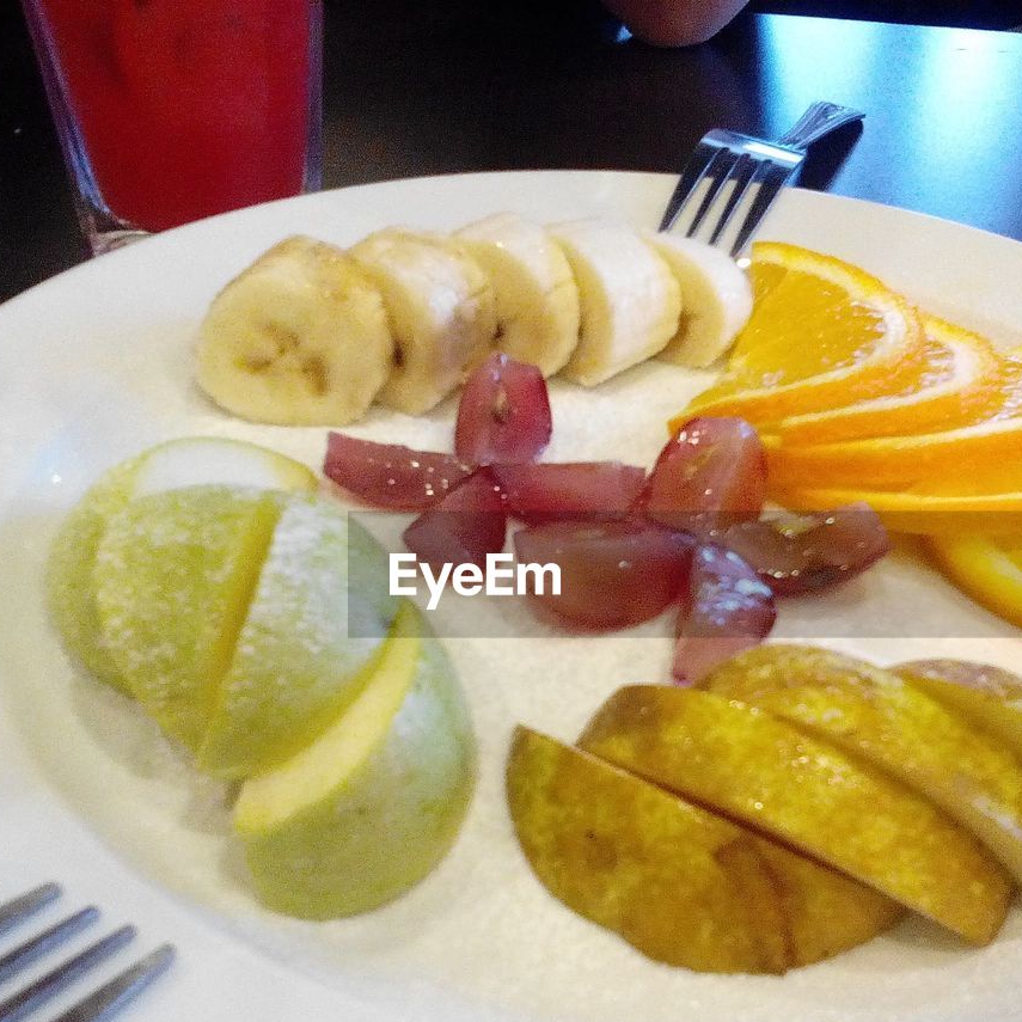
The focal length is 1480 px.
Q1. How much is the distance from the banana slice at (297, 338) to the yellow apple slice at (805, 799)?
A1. 0.137 metres

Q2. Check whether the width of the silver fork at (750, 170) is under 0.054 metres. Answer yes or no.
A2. Yes

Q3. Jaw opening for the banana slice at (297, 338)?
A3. 0.035 metres

